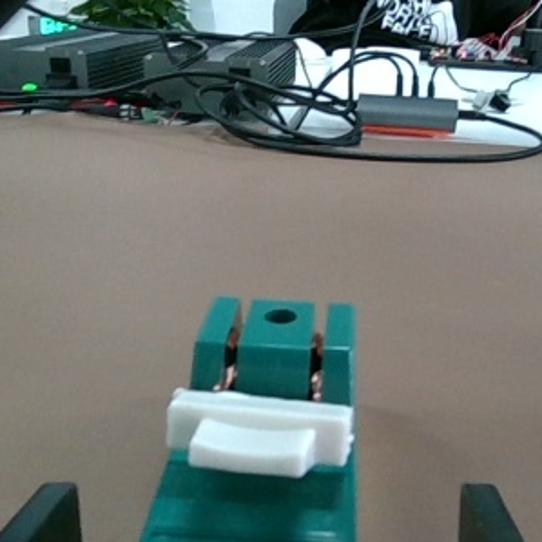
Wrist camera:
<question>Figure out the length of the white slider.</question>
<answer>3.8cm</answer>
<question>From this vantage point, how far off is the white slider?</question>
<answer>13.9cm</answer>
